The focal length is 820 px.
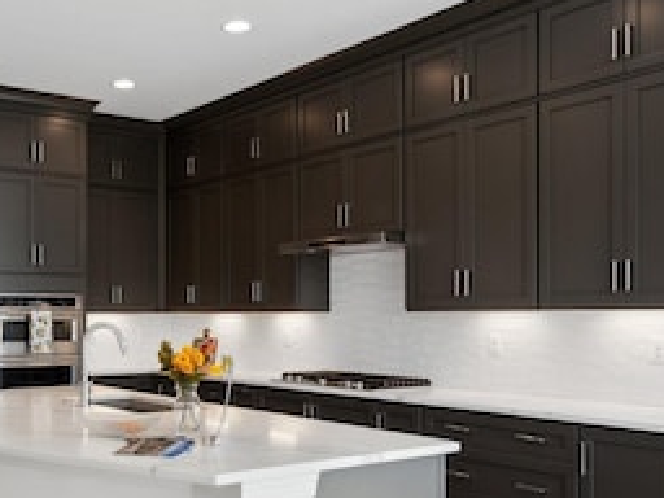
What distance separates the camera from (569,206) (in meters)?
4.19

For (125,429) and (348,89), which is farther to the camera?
(348,89)

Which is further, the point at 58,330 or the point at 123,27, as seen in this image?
the point at 58,330

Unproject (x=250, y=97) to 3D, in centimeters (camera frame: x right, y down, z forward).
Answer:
(-61, -108, 597)

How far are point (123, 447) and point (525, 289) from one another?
249 centimetres

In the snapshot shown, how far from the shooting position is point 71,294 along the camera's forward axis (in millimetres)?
5765

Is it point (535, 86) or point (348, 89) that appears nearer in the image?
point (535, 86)

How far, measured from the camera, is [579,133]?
13.6ft

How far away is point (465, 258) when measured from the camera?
4602mm

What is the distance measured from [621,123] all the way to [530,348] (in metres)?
1.31

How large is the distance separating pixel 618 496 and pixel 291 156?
2.99 metres

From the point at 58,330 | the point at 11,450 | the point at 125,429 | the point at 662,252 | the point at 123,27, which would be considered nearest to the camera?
the point at 11,450

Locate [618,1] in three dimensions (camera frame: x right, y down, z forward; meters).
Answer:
(1.20, -1.07, 4.05)

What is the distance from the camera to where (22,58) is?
16.2 ft

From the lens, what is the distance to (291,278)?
5710 millimetres

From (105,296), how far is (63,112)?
1.47 meters

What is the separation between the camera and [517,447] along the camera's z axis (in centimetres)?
396

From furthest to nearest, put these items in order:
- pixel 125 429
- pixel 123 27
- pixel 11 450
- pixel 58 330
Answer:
pixel 58 330
pixel 123 27
pixel 125 429
pixel 11 450

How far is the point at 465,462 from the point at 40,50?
3359mm

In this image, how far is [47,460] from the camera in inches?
92.0

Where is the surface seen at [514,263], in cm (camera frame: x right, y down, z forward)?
(87, 9, 439)

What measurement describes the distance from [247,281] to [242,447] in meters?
3.52

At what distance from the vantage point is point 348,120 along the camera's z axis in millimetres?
5269
